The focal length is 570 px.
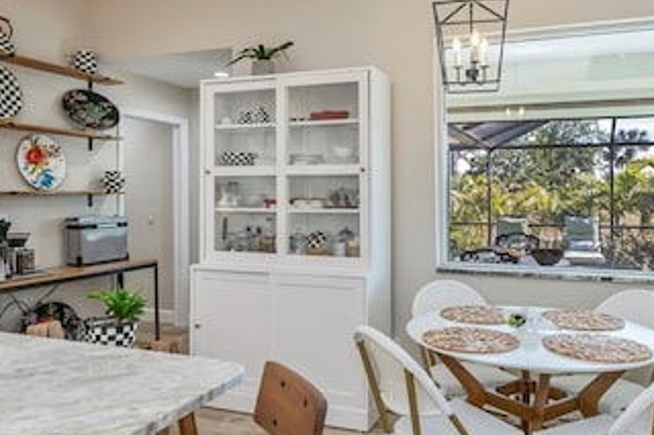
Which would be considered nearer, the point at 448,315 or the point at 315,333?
the point at 448,315

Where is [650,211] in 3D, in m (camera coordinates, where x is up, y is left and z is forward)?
(0.04, -2.05, 3.54)

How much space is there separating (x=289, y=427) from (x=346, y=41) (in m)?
2.90

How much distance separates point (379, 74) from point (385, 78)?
120 mm

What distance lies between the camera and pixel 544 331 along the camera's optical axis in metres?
2.55

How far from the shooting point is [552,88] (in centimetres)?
378

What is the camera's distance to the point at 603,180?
366 cm

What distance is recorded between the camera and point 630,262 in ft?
11.5

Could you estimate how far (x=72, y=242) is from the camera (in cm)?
415

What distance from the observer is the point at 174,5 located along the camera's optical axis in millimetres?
4257

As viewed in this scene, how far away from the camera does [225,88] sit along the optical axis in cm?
376

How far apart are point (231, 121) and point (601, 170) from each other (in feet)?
8.05

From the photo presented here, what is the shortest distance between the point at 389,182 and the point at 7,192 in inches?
94.7

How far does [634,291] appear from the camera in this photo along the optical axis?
2.88m

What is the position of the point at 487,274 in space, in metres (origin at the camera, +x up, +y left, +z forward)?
(-0.35, -0.98, 3.44)

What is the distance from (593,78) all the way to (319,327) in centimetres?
242

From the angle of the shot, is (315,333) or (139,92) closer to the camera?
(315,333)

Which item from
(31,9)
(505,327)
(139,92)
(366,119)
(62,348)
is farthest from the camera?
(139,92)

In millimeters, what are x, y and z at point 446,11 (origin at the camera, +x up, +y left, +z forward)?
(1280, -747, 3495)

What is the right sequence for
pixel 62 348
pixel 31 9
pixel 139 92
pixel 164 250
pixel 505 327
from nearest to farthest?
pixel 62 348, pixel 505 327, pixel 31 9, pixel 139 92, pixel 164 250

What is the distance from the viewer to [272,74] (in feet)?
12.1

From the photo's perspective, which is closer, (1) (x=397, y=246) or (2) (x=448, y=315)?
(2) (x=448, y=315)

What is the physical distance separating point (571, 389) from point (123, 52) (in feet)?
12.7
